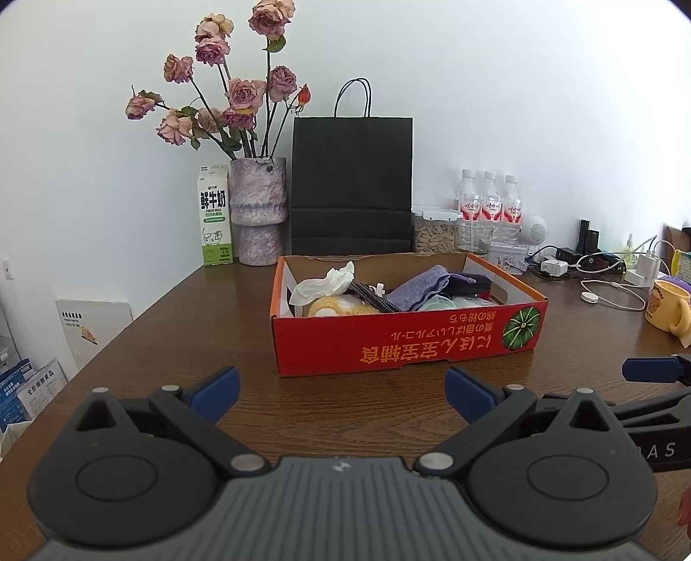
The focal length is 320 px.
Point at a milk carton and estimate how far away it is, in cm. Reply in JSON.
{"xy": [215, 215], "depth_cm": 68.1}
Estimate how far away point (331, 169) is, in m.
0.638
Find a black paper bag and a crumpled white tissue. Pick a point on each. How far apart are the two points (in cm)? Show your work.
Black paper bag: at (352, 185), depth ≈ 64.6 cm
Crumpled white tissue: at (324, 282), depth ≈ 38.7 cm
Offset in the image plane ≈ 21.1 cm
Depth offset = 64.6 − 38.7 = 25.9 cm
Straight-line distance = √(offset in the image plane² + depth offset²) = √(21.1² + 25.9²) = 33.4 cm
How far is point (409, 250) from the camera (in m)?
0.681
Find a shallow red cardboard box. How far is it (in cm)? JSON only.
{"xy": [406, 341], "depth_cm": 32.6}
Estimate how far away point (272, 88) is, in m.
0.515
